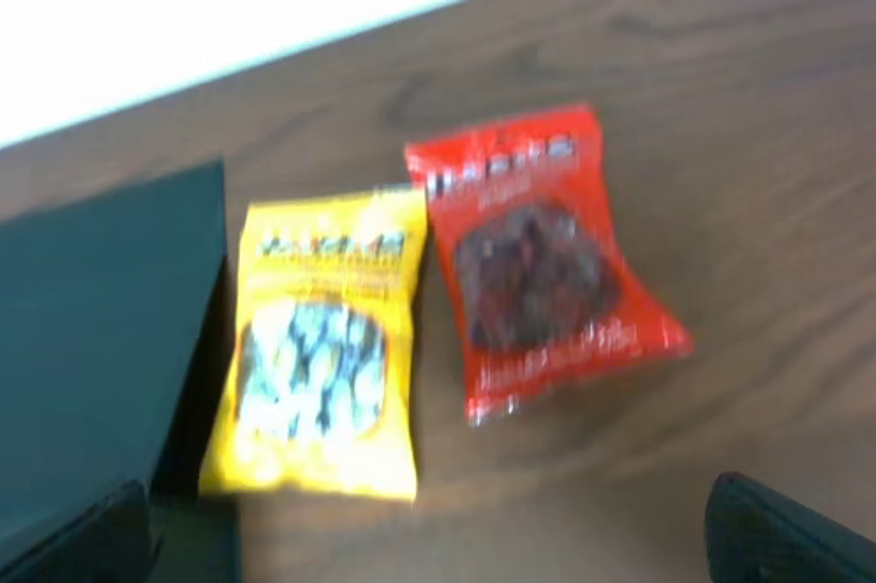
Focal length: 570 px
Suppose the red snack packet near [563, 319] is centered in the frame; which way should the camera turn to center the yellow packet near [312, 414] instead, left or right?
left
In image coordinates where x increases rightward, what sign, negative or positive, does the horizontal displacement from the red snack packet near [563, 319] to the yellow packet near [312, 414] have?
negative
